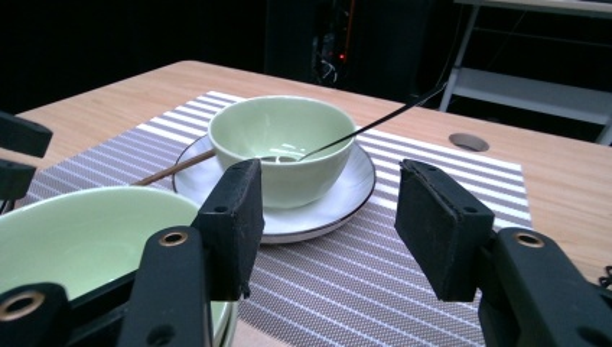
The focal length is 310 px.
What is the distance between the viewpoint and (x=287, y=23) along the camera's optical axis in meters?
1.467

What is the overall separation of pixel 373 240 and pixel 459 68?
1626 mm

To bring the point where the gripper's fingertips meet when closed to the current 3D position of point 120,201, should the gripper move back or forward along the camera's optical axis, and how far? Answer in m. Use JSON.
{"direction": "forward", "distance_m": 0.050}

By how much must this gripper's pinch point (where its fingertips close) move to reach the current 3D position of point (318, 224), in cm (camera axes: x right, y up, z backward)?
(0.2, -3.4, -13.9)

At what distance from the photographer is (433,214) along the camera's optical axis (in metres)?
0.082

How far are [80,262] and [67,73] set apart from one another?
46.46 inches

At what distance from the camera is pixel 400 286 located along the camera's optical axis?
0.222 meters

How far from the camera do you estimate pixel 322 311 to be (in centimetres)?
20.4

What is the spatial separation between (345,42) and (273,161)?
181.1cm

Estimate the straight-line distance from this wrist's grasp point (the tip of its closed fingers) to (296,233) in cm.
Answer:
11.0

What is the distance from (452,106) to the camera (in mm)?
2030

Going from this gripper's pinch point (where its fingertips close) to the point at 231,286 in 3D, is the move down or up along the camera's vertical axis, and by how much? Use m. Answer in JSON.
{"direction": "down", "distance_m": 0.021}

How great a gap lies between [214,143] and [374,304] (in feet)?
0.517

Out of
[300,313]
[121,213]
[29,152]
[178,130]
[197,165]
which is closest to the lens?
[121,213]

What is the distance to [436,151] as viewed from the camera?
38.1 centimetres

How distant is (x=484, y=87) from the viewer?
1.609 meters

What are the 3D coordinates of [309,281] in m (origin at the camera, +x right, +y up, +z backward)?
(0.003, -0.076, -0.223)

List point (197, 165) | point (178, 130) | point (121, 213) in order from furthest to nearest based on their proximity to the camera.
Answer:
point (178, 130) > point (197, 165) > point (121, 213)

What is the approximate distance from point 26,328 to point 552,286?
87 millimetres

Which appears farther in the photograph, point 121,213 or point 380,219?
point 380,219

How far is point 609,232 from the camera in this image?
0.911ft

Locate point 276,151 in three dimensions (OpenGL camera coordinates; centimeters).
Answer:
(-2.9, 2.3, -31.7)

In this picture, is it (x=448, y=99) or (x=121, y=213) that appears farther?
(x=448, y=99)

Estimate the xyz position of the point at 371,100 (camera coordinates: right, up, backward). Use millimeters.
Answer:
(108, 118, -507)

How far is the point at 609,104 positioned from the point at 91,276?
1988 mm

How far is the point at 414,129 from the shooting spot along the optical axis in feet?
1.410

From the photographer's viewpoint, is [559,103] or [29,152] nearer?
[29,152]
